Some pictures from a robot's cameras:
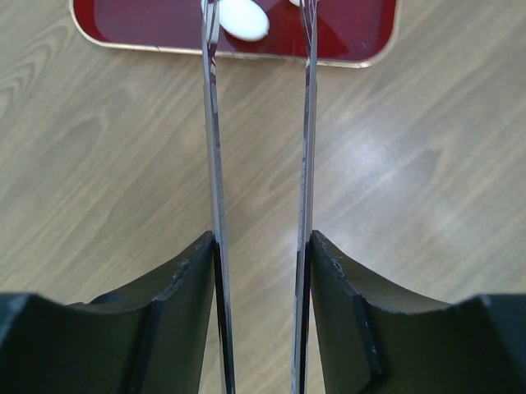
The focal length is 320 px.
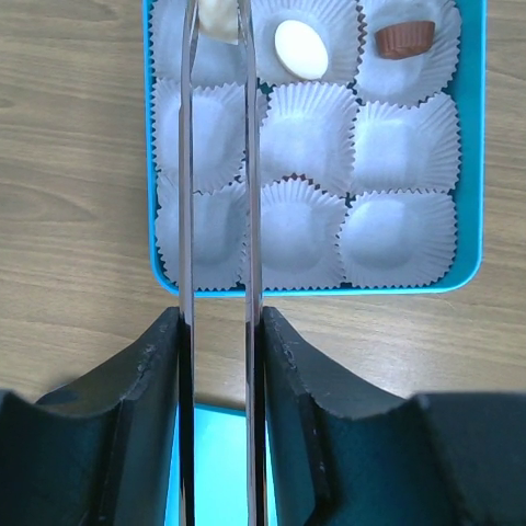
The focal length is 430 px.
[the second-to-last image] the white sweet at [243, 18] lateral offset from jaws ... left: 1.3 cm
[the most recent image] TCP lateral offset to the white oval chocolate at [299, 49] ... right: 4.7 cm
